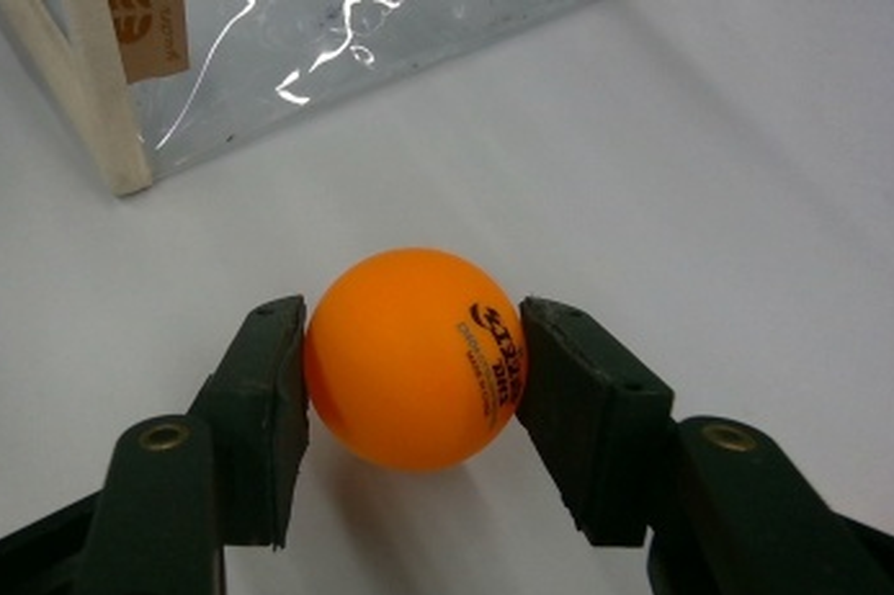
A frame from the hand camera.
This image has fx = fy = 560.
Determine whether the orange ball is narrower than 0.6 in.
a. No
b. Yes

a. No

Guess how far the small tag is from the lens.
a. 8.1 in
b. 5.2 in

b. 5.2 in

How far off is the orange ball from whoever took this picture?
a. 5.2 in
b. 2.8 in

b. 2.8 in

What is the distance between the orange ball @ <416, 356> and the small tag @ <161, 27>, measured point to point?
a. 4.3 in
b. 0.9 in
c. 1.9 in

a. 4.3 in

